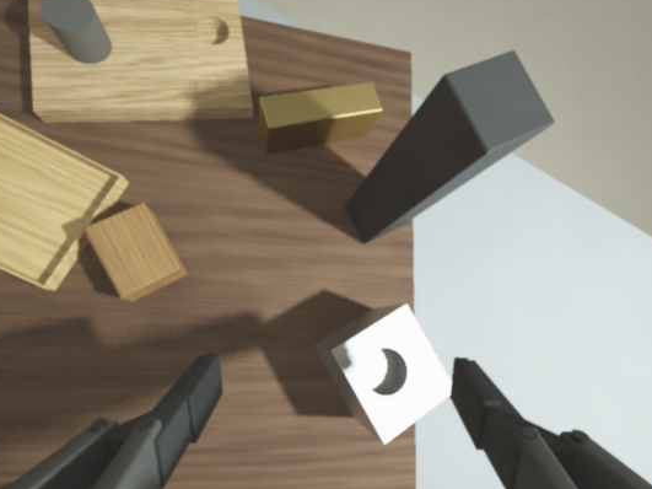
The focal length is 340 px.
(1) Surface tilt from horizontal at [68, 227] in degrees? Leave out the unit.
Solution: 0
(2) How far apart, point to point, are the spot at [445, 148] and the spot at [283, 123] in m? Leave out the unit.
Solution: 0.131
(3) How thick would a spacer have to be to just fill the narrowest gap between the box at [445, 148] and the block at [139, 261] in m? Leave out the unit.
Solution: 0.132
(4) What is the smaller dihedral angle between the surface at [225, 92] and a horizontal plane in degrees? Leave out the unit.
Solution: 0
